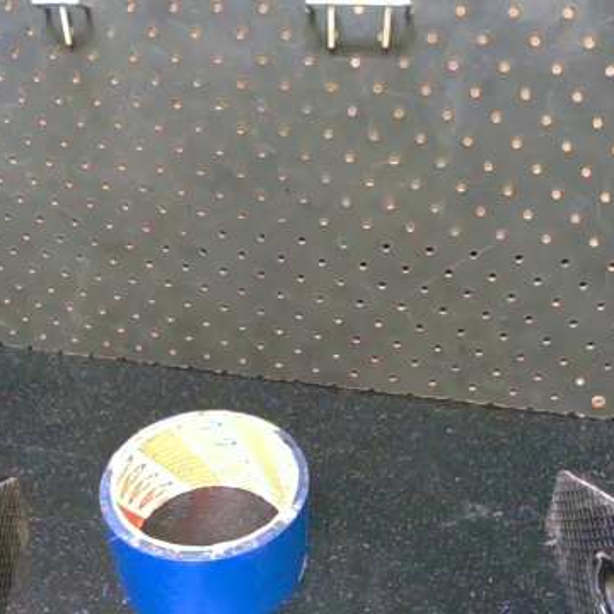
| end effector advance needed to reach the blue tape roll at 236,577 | 7.3cm |
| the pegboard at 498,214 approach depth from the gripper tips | 23.6cm |
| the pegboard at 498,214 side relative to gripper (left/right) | right |
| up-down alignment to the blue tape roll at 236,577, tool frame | down: 12.7cm |
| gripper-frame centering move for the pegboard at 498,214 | right: 11.5cm and down: 2.7cm |
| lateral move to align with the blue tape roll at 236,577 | left: 2.3cm |
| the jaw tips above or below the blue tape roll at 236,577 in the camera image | above |
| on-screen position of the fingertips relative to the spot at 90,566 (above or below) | above |
